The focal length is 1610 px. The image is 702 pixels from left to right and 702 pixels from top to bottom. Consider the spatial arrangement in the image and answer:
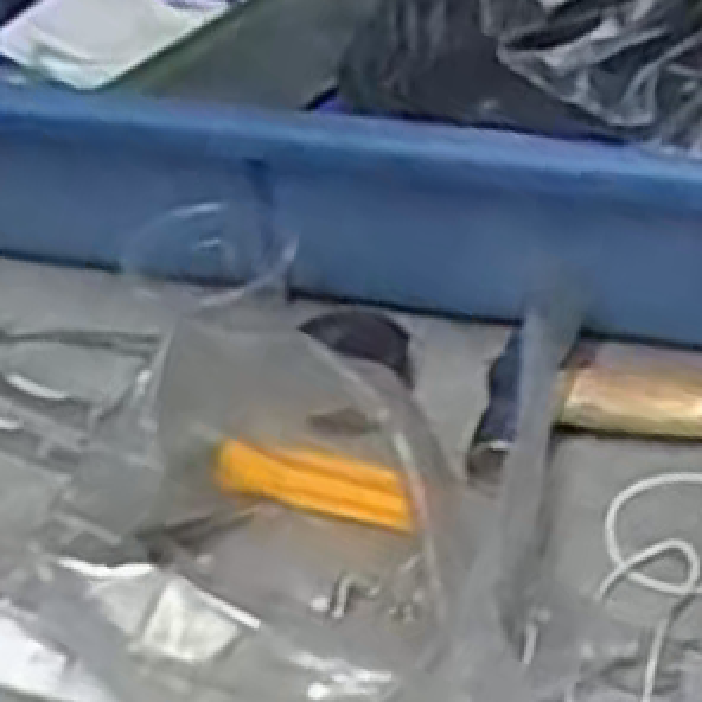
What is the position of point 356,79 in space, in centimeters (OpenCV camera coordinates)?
(0.2, -9.6, 57.1)

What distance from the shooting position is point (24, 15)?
71.6cm

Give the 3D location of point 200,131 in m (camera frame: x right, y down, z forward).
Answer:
(-0.046, -0.068, 0.501)

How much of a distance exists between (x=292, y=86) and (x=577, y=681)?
32.9cm

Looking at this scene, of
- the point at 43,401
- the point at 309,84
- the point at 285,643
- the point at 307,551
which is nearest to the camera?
the point at 285,643

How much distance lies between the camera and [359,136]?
1.582ft

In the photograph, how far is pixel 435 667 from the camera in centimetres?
36.9

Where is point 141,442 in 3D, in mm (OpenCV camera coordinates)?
(-54, 24, 426)

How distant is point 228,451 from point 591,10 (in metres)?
0.16

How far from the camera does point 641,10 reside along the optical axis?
457mm

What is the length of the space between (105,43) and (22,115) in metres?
0.18

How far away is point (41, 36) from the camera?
702 mm

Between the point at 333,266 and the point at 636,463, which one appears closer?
the point at 636,463

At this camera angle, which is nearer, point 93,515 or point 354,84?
point 93,515

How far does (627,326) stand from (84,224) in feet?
0.62

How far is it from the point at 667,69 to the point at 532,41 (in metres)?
0.04

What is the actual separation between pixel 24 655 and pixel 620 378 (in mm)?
183

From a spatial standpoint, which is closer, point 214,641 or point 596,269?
point 214,641

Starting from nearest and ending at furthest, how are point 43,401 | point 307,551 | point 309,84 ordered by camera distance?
1. point 307,551
2. point 43,401
3. point 309,84

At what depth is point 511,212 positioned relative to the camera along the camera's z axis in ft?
1.59

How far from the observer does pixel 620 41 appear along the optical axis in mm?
456

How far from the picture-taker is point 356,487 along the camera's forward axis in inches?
18.10

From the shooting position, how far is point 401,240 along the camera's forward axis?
0.51 metres
